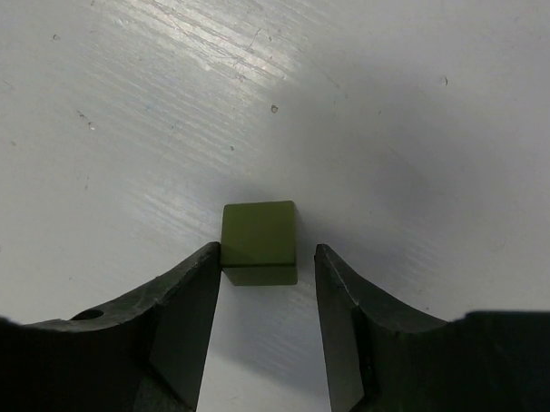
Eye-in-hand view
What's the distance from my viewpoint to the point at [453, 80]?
13.0 centimeters

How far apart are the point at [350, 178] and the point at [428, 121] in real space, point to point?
3.6 centimeters

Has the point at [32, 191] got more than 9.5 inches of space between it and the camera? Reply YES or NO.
NO

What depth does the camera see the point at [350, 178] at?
14.3 centimeters

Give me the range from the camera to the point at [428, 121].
13.5 centimeters

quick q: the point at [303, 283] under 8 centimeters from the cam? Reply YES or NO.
NO

